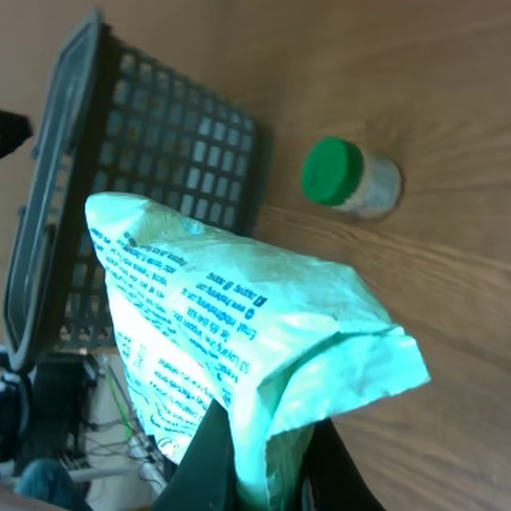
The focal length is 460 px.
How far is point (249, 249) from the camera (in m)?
0.101
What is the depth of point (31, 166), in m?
0.766
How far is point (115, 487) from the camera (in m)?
2.733
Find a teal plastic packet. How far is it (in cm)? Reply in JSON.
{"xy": [253, 325], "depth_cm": 7.8}
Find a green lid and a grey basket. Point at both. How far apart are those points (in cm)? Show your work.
Green lid: pixel (332, 169), depth: about 43.6 cm
Grey basket: pixel (142, 135), depth: about 54.8 cm
Gap across the image: about 22.3 cm
Depth gap = 54.8 - 43.6 = 11.2 cm
Distance = sqrt(gap across the image^2 + depth gap^2) = sqrt(22.3^2 + 11.2^2) = 25.0 cm
